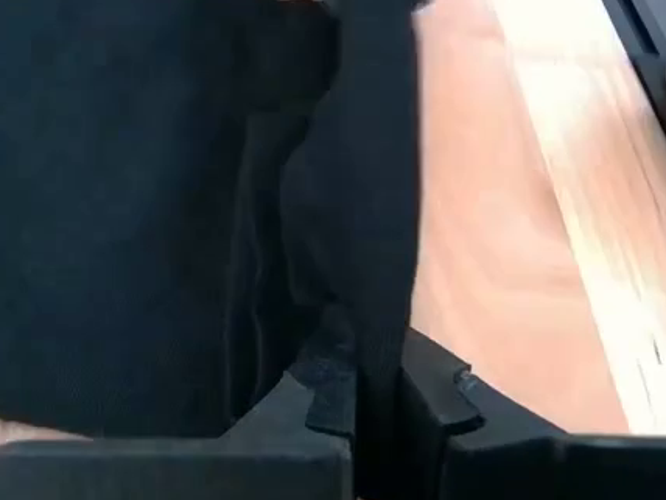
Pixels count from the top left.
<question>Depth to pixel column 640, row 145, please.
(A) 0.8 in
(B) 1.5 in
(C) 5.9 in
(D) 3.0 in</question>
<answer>C</answer>
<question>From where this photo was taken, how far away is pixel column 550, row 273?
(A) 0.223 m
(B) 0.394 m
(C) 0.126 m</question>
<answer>C</answer>
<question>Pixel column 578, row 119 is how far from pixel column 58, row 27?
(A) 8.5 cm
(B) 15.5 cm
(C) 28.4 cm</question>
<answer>B</answer>
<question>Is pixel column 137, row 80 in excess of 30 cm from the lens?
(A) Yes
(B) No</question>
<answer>B</answer>
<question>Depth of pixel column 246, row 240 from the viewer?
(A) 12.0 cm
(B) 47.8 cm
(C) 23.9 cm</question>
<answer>A</answer>
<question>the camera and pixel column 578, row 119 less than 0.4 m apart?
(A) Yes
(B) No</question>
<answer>A</answer>
